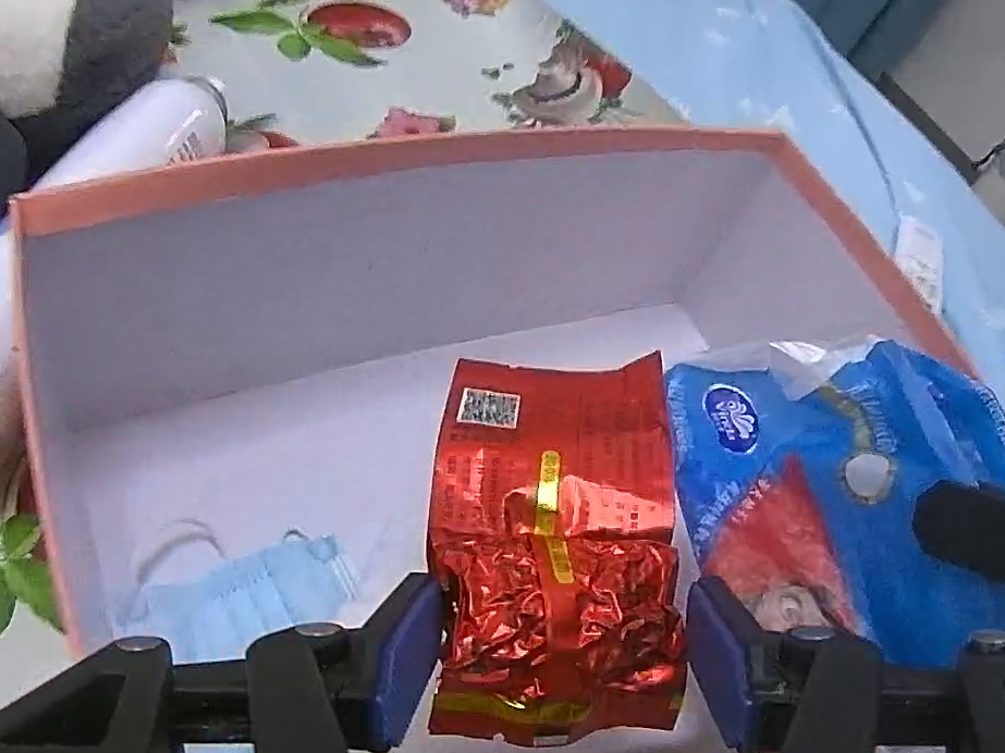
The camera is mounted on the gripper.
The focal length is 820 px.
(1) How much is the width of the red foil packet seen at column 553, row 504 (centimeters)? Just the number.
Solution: 4.8
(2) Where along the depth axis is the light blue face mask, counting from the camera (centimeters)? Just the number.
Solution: 27.1
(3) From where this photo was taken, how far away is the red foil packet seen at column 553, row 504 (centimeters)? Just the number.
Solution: 16.7
